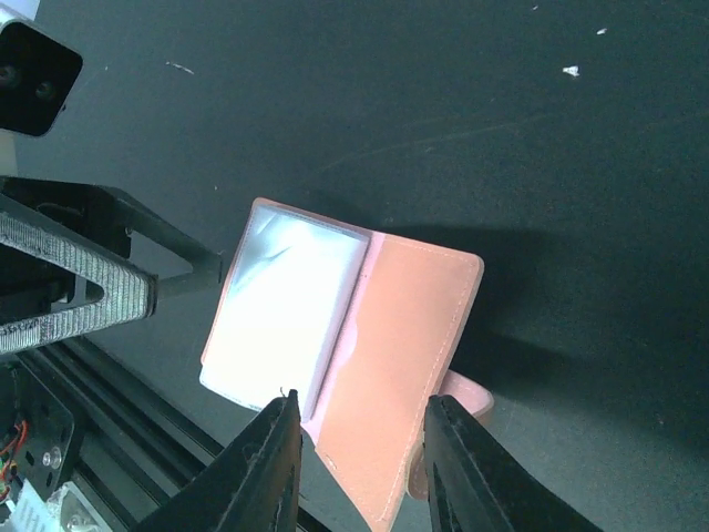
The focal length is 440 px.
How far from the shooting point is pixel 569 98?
0.579ft

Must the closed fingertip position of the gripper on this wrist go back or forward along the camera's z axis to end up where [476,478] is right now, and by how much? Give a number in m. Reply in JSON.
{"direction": "back", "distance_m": 0.037}

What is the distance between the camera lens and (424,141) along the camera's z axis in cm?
20.9

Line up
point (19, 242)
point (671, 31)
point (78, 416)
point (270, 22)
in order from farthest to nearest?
point (78, 416) → point (270, 22) → point (671, 31) → point (19, 242)

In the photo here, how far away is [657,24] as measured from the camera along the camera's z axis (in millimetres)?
164

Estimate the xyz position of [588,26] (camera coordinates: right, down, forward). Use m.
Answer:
(0.099, -0.100, 0.177)

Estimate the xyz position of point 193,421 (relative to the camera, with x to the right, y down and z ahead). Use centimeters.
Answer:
(-9.6, 9.5, 26.5)

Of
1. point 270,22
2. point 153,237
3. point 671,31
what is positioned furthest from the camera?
point 270,22

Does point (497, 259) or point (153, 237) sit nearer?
point (497, 259)

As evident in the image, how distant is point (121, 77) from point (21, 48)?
0.786 ft

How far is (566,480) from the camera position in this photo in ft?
0.516

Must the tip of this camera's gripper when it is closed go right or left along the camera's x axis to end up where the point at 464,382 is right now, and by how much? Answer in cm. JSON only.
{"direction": "right", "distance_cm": 3.7}

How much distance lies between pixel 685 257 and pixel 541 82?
0.296 ft

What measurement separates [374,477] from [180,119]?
27.9 centimetres

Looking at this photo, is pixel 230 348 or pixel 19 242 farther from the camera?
pixel 230 348

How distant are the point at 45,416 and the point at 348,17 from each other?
14.13 inches

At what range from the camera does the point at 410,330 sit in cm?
16.5

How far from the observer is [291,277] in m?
0.214

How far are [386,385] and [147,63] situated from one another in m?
0.334

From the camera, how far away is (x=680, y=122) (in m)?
0.155

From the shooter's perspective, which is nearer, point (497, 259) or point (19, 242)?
point (19, 242)

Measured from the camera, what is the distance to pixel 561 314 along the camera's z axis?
0.167m

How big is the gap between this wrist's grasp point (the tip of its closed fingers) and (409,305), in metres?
0.079

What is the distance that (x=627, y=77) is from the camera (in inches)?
6.56

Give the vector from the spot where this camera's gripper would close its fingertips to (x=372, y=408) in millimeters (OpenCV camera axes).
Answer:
(6, 22, 76)

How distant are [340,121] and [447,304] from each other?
0.433 feet

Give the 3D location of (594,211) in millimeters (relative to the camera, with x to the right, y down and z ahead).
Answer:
(94, -22, 166)
